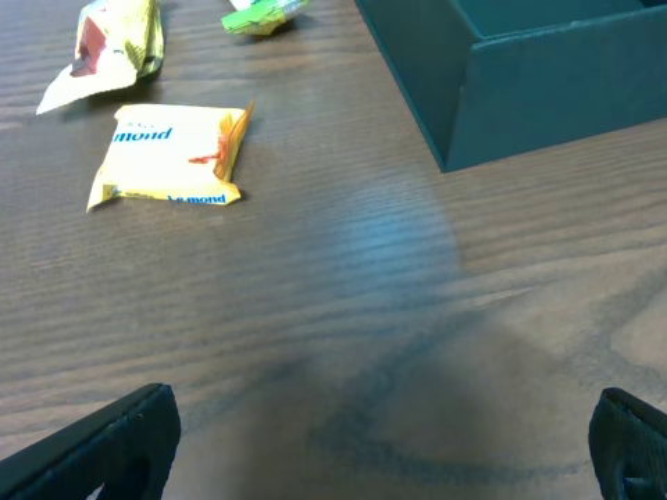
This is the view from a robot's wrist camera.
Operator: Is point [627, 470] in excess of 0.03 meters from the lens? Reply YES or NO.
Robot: YES
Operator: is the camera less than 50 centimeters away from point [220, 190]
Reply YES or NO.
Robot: YES
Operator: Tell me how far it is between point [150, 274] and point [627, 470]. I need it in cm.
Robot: 20 centimeters
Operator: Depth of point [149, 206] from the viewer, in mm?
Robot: 241 millimeters
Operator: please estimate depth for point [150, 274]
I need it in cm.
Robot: 22 centimeters
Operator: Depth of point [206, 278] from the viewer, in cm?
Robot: 22 centimeters
